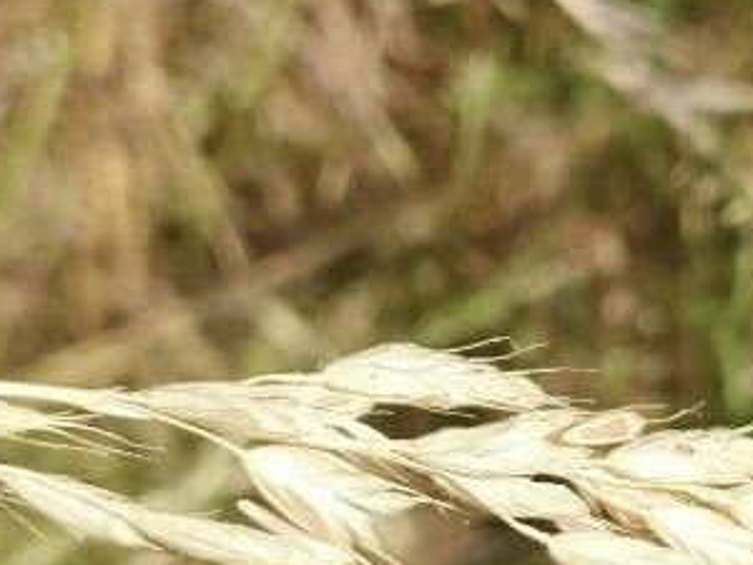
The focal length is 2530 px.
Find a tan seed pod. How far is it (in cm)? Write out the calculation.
Location: (432, 380)
Edge pixels: (325, 367), (558, 403)
Apparent size = √((558 − 325)² + (403 − 367)²) = 236 px
Physical size ≈ 1.6 cm
Distance = focal length × physical size / apparent size = 2530 × 1.6 / 236 = 17.2 cm
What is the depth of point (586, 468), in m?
0.174
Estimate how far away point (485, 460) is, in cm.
17.2
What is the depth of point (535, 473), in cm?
17.3
